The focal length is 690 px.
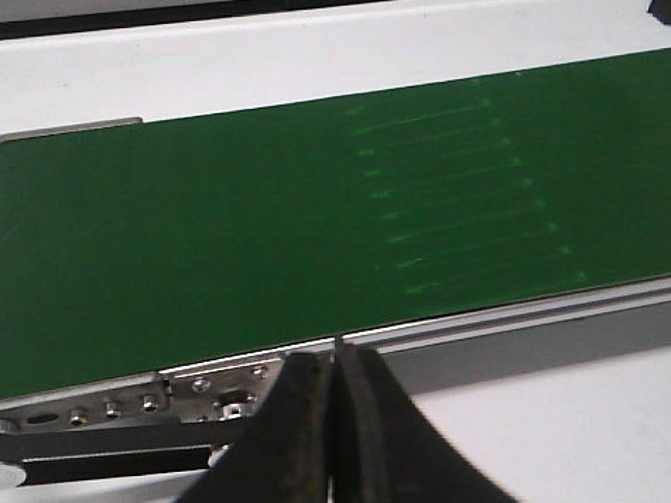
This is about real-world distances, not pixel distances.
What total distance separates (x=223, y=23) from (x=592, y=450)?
1.307 ft

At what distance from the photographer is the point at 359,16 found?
545mm

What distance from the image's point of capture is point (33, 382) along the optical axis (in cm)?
28.0

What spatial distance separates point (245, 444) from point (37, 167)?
308mm

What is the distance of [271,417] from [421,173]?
27.0cm

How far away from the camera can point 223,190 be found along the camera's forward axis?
0.343 meters

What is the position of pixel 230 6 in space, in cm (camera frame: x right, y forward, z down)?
(-8.3, 54.7, -19.4)

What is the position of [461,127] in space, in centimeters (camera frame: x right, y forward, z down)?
(6.7, 37.0, -6.6)

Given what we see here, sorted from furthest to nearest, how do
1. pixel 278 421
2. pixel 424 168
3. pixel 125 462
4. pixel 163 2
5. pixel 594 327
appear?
pixel 163 2 > pixel 594 327 > pixel 424 168 > pixel 125 462 > pixel 278 421

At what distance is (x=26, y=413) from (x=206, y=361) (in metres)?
0.072

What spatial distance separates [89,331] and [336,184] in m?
0.135

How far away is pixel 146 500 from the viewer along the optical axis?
1.056 ft

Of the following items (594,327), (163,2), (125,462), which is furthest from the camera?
(163,2)

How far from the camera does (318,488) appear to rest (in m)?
0.080

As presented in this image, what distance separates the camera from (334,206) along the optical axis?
1.105 ft

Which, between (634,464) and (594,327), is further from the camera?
(594,327)

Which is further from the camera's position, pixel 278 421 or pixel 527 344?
pixel 527 344

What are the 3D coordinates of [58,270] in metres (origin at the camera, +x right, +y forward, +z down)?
(-0.125, 0.314, 0.009)

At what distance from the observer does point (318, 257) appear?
31.9 centimetres

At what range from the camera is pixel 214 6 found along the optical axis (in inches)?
21.46

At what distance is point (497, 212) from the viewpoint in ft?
1.101

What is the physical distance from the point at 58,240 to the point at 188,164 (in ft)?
0.240

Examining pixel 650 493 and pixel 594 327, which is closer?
pixel 650 493
